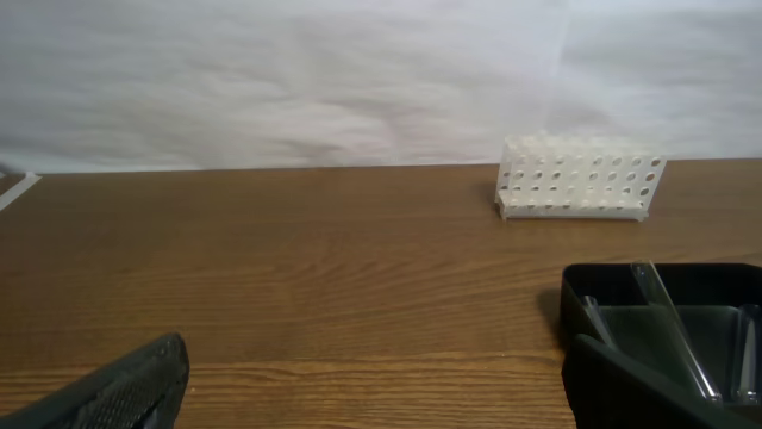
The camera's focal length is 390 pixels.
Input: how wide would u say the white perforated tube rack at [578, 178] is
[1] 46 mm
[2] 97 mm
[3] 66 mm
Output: 2
